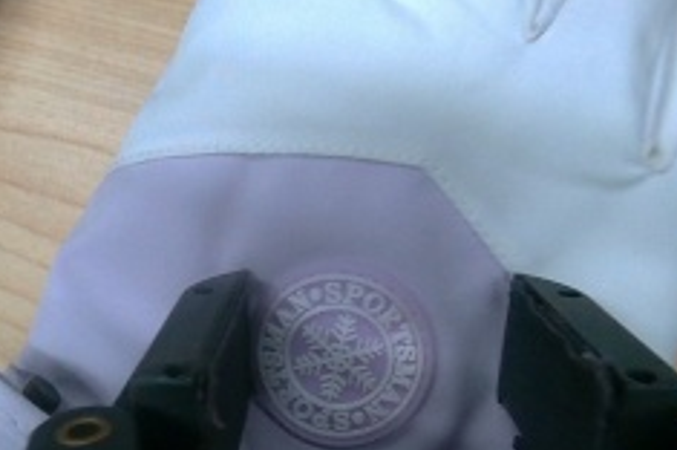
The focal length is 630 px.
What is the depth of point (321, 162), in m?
0.10
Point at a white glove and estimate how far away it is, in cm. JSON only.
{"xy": [442, 119], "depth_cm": 10.1}
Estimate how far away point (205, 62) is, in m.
0.12
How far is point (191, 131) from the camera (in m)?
0.11
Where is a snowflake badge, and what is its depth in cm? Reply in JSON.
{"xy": [344, 353], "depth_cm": 9.7}
